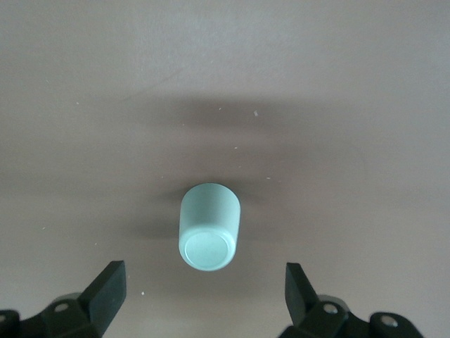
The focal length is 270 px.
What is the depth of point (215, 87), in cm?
29.4
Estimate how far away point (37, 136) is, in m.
0.311
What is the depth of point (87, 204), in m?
0.342
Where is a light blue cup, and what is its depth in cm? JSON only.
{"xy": [209, 215], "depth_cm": 28.1}
